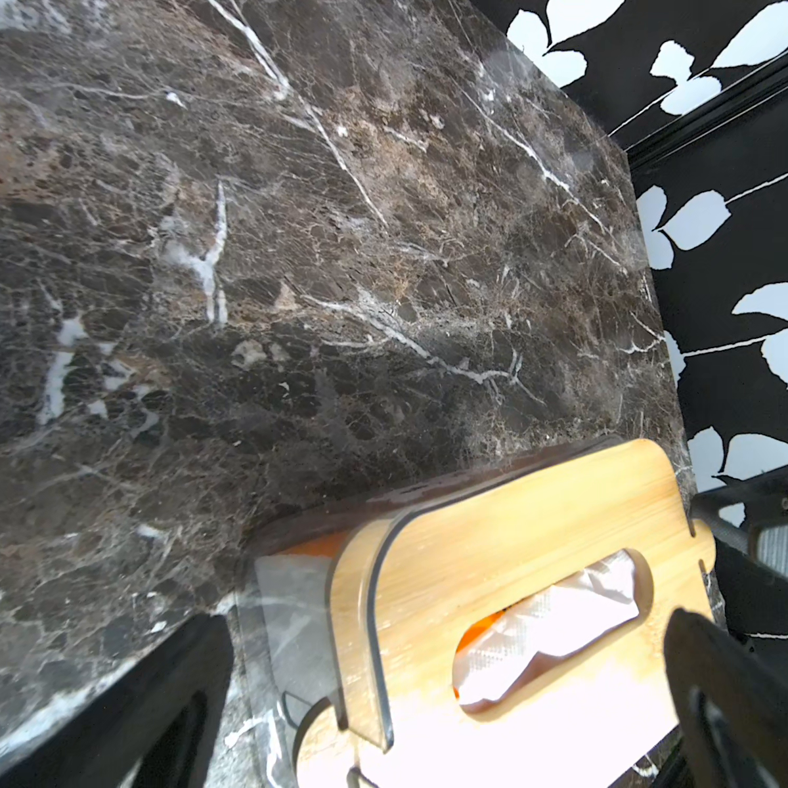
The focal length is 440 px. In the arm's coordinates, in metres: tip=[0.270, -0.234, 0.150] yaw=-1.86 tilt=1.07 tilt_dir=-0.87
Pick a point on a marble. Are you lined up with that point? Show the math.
Marble: pixel (238, 261)
Where the gripper would land if lowered straight down: (219, 598)
Error right in the image ≈ -0.017 m (measured in the arm's xy plane; from this camera angle, the point appears right of the landing spot)
Error up in the image ≈ 0.146 m
Image right, in the arm's axes = (cos(yaw), sin(yaw)) = (cos(-1.86), sin(-1.86)) = (-0.285, -0.958)
Image up, in the arm's axes = (-sin(yaw), cos(yaw)) = (0.958, -0.285)
Move = error right × image right + error up × image up = -0.017 × (-0.285, -0.958) + 0.146 × (0.958, -0.285) = (0.145, -0.025) m
Target = tip + move = (0.270, -0.234) + (0.145, -0.025) = (0.415, -0.259) m
Distance to move = √(0.145² + (-0.025)²) = 0.147 m
Lined up (within 0.02 m)? 0.147 ≥ 0.02, so no
